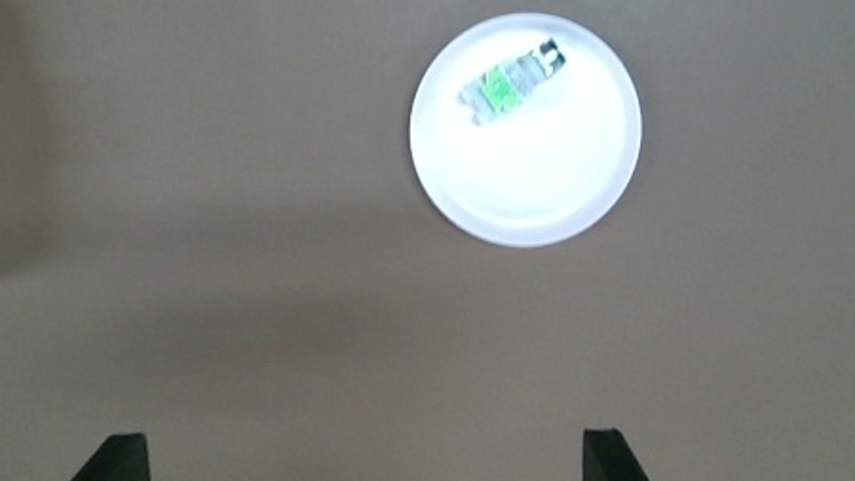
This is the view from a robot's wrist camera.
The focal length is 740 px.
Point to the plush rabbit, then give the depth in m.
I can't spot any plush rabbit.

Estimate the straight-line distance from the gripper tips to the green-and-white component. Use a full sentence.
The separation between the fingertips and the green-and-white component measures 0.435 meters.

